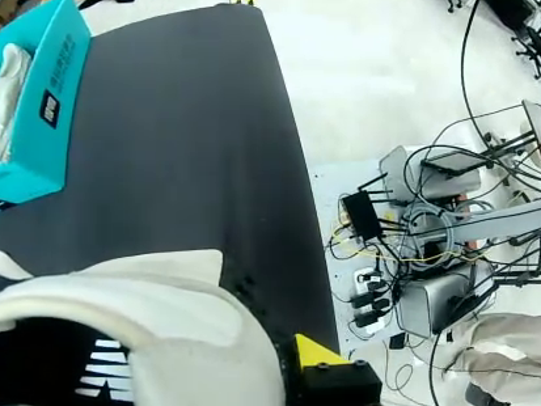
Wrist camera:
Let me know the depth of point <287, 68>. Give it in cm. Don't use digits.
one hundred thirty-nine centimetres

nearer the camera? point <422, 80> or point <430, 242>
point <430, 242>

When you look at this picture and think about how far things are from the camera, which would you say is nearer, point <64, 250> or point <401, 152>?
point <64, 250>

